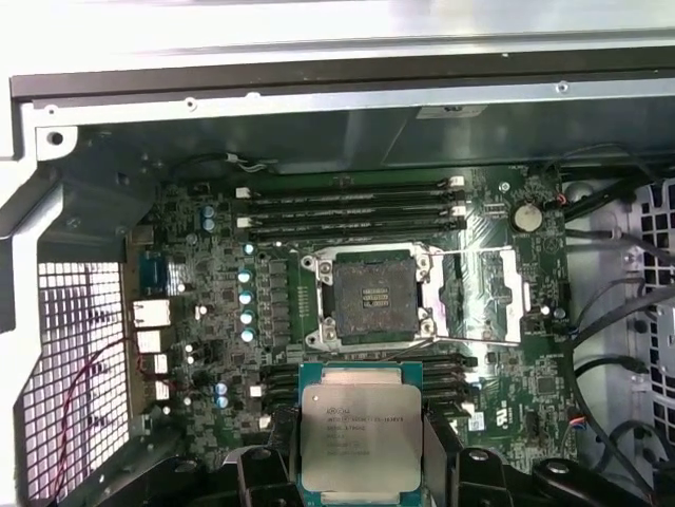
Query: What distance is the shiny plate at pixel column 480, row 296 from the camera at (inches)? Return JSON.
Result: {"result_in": 11.9}
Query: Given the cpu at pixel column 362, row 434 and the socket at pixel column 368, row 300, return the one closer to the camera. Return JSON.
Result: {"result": "cpu"}
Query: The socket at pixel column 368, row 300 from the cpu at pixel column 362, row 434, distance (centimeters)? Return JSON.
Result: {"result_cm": 15.6}
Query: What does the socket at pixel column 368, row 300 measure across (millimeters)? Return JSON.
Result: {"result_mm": 86}
